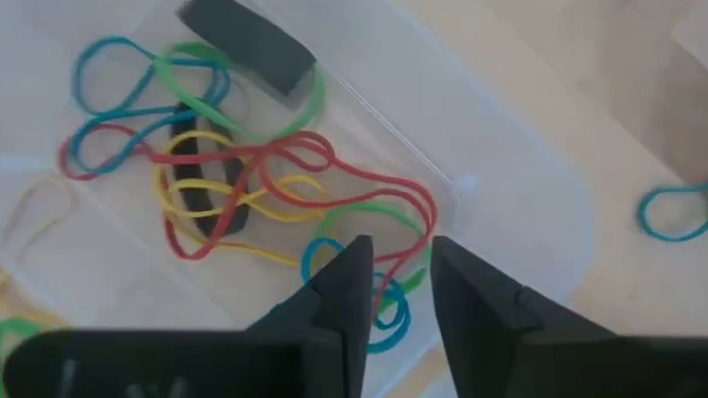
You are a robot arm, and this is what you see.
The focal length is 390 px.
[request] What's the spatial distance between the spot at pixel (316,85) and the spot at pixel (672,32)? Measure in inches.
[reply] 6.8 inches
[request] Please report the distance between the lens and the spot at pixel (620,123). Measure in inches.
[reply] 7.1 inches
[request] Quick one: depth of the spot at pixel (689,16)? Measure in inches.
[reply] 7.1 inches
